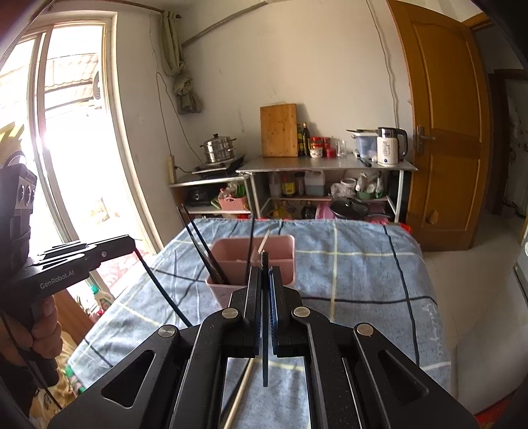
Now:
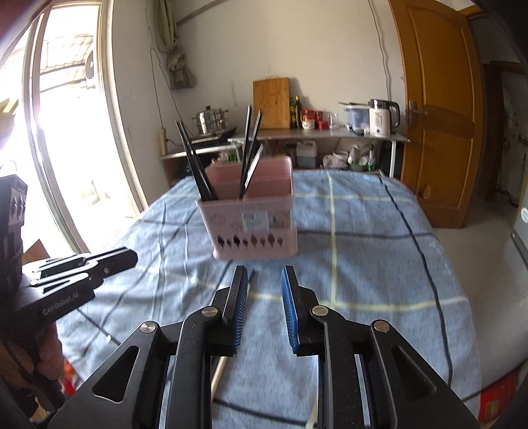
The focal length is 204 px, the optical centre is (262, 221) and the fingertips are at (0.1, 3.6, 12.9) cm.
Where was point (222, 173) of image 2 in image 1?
[228, 249]
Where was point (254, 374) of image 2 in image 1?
[256, 424]
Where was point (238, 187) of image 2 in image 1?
[244, 266]
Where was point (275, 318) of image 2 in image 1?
[275, 381]
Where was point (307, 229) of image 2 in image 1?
[309, 295]
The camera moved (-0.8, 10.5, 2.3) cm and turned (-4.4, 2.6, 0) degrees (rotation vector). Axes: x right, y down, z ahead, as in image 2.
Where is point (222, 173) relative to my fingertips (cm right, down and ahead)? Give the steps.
Match in image 1: (228, 249)
Lens distortion: small
Corrected for the turn = (228, 249) rotated by (4.4, -2.6, 0) degrees = (219, 233)
Parallax in y = 233 − 173 = 60 px
Pixels from centre = 233 − 221 = 12 px
Depth = (focal length × move down − pixels from centre × move ahead) / parallax = (204 × 10.5 − 12 × 2.3) / 60 = (2142 − 27.6) / 60 = 2114.4 / 60 = 35.2 cm
Right of the camera ≈ -7.3 cm
Down from the camera ≈ -8.7 cm
Offset = (right, down, depth) − fingertips = (-7.3, -8.7, 35.2) − (0.1, 3.6, 12.9) = (-7.4, -12.3, 22.3) cm
Would the fingertips close on that exact spot? no
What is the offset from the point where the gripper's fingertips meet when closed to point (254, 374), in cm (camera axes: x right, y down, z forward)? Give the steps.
Match in image 1: (256, 424)
Lens distortion: too large to triangulate
Depth by eye ≈ 17.6 cm
Right of the camera ≈ -0.9 cm
Down from the camera ≈ 16.7 cm
Offset = (right, down, depth) − fingertips = (-0.9, 16.7, 17.6) − (0.1, 3.6, 12.9) = (-1.0, 13.1, 4.7) cm
Would the fingertips close on that exact spot? no
